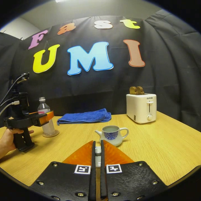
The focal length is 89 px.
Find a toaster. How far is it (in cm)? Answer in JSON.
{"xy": [141, 107], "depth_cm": 40.5}
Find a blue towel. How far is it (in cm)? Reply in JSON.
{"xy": [85, 117], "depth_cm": 56.9}
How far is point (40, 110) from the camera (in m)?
0.33
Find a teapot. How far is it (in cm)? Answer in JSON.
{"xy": [113, 134], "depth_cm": 26.4}
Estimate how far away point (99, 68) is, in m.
0.62
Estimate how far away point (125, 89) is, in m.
0.63
